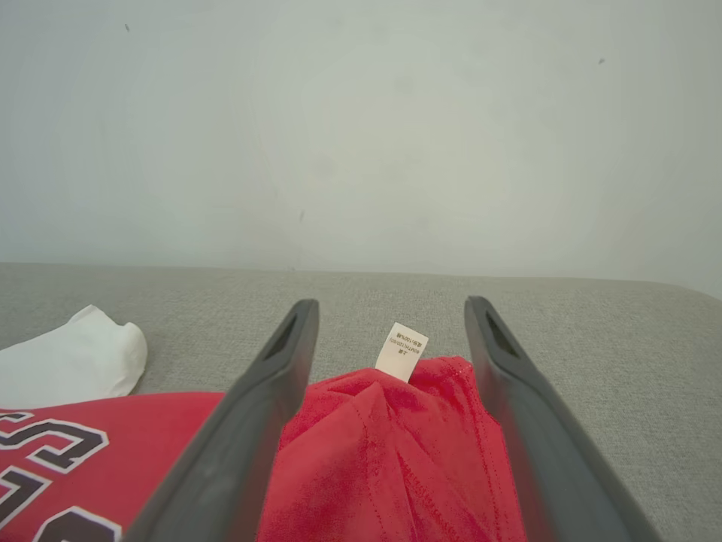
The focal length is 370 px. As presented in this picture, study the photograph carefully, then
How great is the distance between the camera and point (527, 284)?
0.36 metres

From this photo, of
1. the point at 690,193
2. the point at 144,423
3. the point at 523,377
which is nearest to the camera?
the point at 523,377

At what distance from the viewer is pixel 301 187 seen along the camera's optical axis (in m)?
0.54

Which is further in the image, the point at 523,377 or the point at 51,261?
the point at 51,261

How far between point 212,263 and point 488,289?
452mm

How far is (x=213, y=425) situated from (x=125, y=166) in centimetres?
61.2

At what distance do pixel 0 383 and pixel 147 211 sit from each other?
0.37 meters

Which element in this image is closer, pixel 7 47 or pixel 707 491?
pixel 707 491

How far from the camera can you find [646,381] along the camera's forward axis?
22.7 centimetres

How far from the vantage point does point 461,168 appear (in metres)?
0.48

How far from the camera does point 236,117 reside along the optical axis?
1.674 feet

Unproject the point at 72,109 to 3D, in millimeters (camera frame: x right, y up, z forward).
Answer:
(-389, 218, 548)

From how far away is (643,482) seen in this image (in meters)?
0.17

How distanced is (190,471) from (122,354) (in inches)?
9.29

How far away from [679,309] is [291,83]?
49.7 centimetres

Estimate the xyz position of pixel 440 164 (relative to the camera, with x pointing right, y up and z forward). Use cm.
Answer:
(10.5, 14.0, 48.5)

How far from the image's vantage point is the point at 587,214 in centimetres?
47.4

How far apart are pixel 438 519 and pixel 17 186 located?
2.530ft

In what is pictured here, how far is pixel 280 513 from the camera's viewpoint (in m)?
0.14

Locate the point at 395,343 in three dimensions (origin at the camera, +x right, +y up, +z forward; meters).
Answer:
(0.022, -0.045, 0.226)

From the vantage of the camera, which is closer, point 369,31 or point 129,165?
point 369,31

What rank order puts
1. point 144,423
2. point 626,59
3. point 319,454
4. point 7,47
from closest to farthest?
point 319,454 → point 144,423 → point 626,59 → point 7,47

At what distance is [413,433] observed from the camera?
0.18 meters
